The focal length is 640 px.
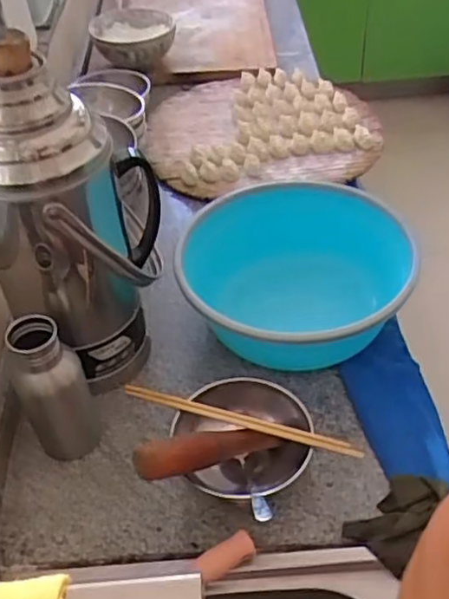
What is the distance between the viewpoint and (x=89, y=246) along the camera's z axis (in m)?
0.648

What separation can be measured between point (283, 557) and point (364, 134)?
75.8 cm

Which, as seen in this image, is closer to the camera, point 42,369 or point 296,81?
point 42,369

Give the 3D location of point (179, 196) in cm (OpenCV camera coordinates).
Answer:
(-7.4, -17.2, 109.8)

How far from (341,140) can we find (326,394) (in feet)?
1.759

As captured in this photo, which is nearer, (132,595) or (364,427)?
(132,595)

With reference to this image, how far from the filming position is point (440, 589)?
1.281 ft

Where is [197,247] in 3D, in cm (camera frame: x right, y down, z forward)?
(-3.5, -6.7, 84.4)

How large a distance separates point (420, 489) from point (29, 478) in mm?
427

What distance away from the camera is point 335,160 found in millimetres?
1115

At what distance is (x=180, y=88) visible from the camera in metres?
1.379

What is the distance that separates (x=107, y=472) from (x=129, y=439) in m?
0.045

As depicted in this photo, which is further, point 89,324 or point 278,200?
point 278,200

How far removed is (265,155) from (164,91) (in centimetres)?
37.4

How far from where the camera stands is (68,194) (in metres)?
0.613

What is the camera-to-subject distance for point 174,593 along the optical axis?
0.910 ft

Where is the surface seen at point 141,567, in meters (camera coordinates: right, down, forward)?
(-0.082, 0.264, 0.625)

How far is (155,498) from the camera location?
27.20 inches

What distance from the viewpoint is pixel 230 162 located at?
43.95 inches

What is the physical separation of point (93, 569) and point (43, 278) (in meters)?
0.305

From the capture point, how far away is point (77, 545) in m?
0.655

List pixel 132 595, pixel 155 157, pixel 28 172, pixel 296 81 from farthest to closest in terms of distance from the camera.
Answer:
pixel 296 81 → pixel 155 157 → pixel 28 172 → pixel 132 595

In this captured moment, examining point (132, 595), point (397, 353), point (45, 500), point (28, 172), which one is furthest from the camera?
point (397, 353)
